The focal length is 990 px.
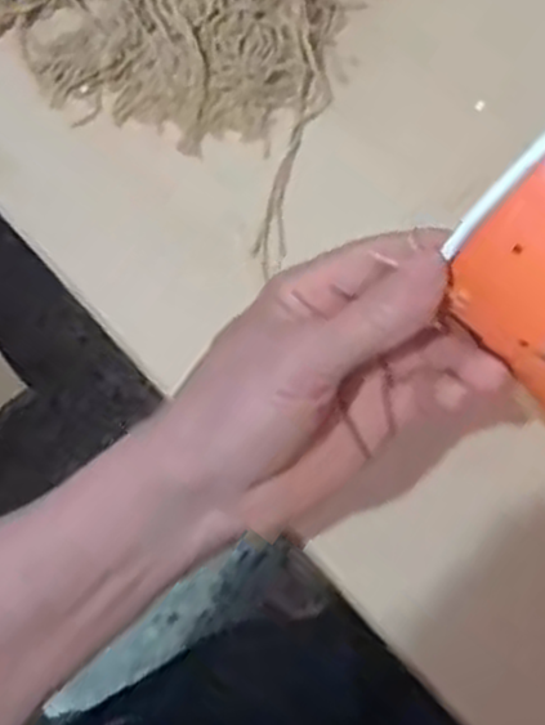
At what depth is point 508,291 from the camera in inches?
12.97

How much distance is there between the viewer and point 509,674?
0.564 m

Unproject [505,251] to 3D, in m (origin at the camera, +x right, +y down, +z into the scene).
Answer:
(0.077, -0.037, 0.322)

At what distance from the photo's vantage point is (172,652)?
65.9 centimetres

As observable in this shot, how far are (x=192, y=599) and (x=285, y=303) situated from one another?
0.338 meters

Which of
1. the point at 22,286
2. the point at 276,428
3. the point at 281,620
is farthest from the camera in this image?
the point at 22,286

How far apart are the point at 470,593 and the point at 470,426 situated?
0.294 ft

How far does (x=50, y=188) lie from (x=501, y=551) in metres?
0.339

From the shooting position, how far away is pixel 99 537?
1.250 feet

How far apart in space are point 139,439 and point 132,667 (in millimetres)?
318

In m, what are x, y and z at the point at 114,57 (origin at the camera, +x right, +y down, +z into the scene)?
(-0.100, -0.191, 0.599)

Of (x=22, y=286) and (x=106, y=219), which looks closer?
(x=106, y=219)

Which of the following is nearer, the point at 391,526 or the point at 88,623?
the point at 88,623

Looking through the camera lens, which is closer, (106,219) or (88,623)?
(88,623)

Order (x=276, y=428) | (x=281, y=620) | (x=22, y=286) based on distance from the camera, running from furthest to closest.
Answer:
(x=22, y=286) → (x=281, y=620) → (x=276, y=428)

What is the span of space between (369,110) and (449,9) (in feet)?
0.282

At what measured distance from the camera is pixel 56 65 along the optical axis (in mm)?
597

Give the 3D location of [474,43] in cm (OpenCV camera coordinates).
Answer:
(12.9, -20.3, 60.0)

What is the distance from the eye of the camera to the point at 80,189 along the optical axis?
1.993ft

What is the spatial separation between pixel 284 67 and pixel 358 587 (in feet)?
1.007

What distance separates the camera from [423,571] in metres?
0.563

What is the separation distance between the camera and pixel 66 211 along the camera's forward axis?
1.992 ft

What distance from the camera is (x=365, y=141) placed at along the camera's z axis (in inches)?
23.84
